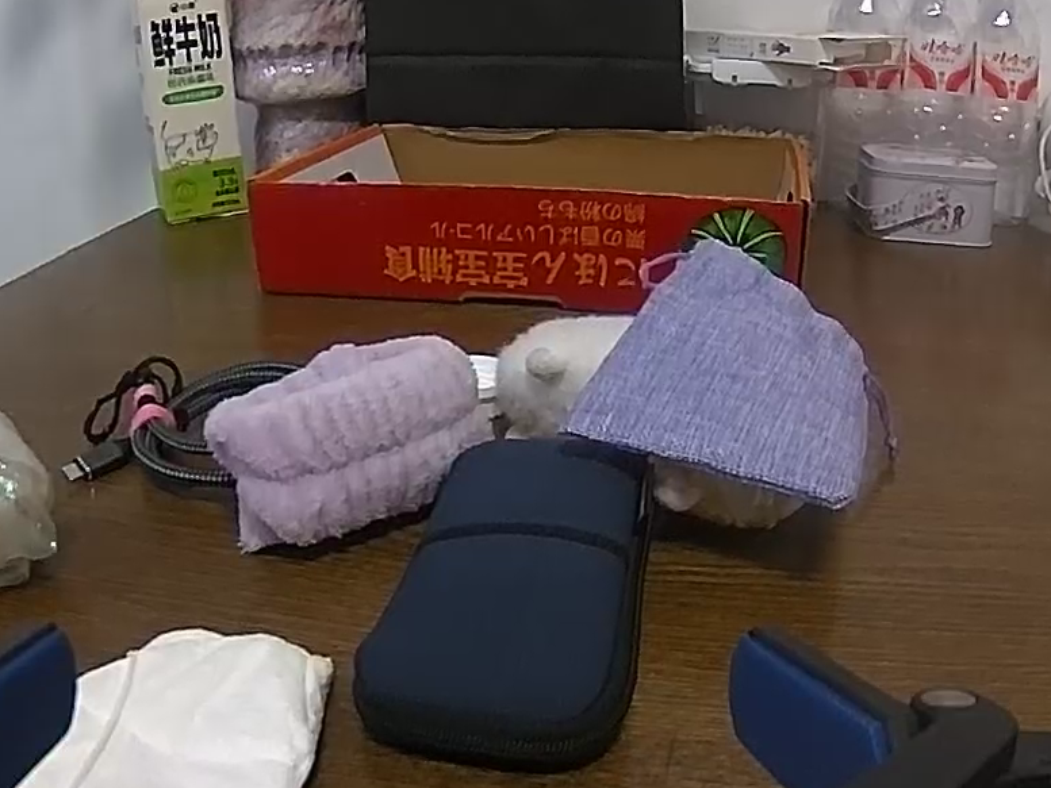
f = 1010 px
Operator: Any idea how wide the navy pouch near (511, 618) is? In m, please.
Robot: Maybe 0.069 meters.
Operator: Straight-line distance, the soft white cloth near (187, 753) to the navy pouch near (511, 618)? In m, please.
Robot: About 0.091 meters apart.
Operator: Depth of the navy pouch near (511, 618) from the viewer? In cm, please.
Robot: Close to 25.8 centimeters.
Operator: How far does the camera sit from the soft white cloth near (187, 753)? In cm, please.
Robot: About 23.6 centimeters.
